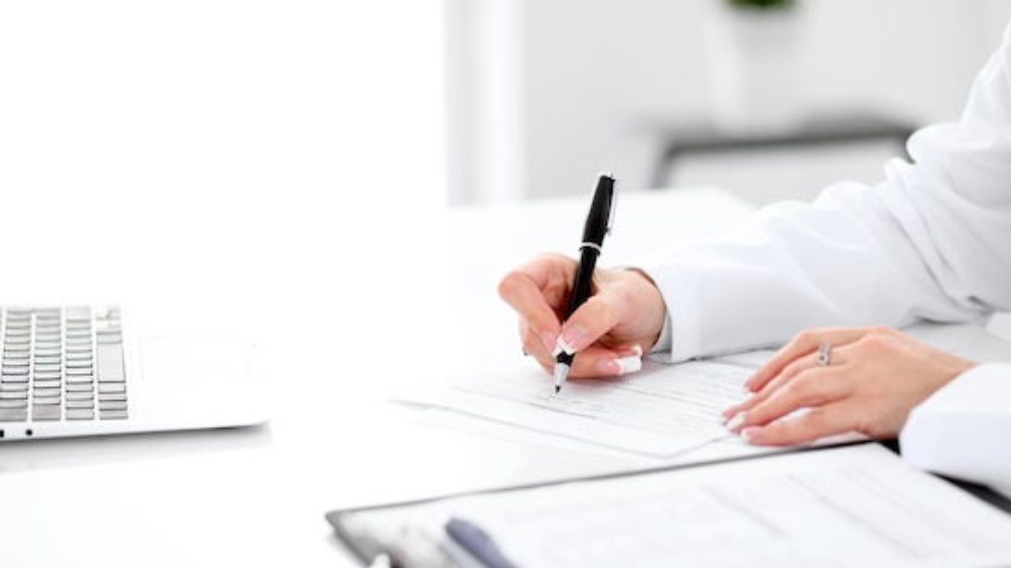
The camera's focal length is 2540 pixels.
Could you estimate how far the black pen at column 587, row 259 is from the camera in meters? Answer in JSON.
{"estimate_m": 1.30}
